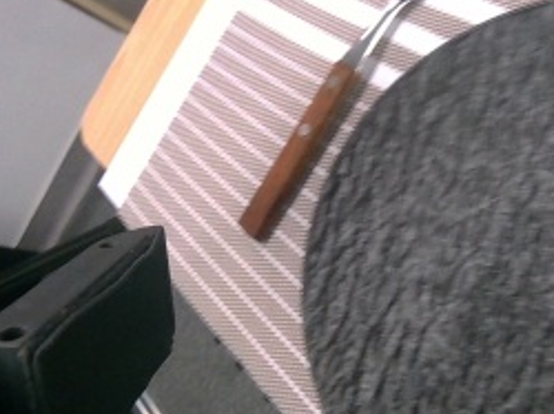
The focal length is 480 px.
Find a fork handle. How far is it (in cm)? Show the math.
Location: (293, 162)
Edges: (251, 233), (352, 67)
Size in pixels = sqrt((352 - 251)^2 + (233 - 67)^2) = 194 px
Actual size ≈ 9.6 cm
Distance = focal length * actual size / size in pixels = 480 * 9.6 / 194 = 23.8 cm
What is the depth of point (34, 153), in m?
1.213
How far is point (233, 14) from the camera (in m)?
0.295
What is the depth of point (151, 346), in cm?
8.4
